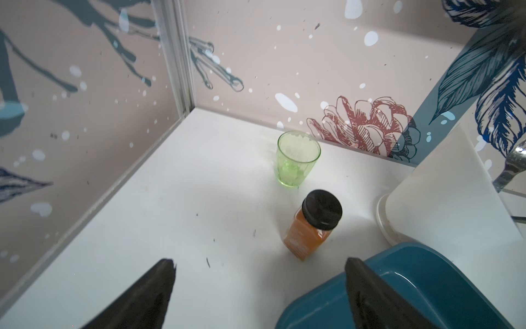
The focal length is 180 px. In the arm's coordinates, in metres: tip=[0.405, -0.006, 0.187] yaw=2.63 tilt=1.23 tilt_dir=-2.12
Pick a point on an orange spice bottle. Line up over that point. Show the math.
Orange spice bottle: pixel (312, 225)
Spot straight below the gripper: (242, 313)
Offset right in the image ≈ 0.069 m
Offset up in the image ≈ 0.064 m
Image right, in the arm's axes = (cos(yaw), sin(yaw)) = (cos(2.63), sin(2.63)) = (-0.872, 0.490)
Image up, in the arm's axes = (-sin(yaw), cos(yaw)) = (-0.490, -0.872)
Move = offset right * image right + offset up * image up = 0.069 * (-0.872, 0.490) + 0.064 * (-0.490, -0.872) = (-0.092, -0.022) m
Goal = tip + move = (0.405, -0.006) + (-0.092, -0.022) = (0.313, -0.028) m
Length of the move = sqrt((-0.092)^2 + (-0.022)^2) = 0.095 m
Already lined up (within 0.02 m)? 0.095 >= 0.02, so no
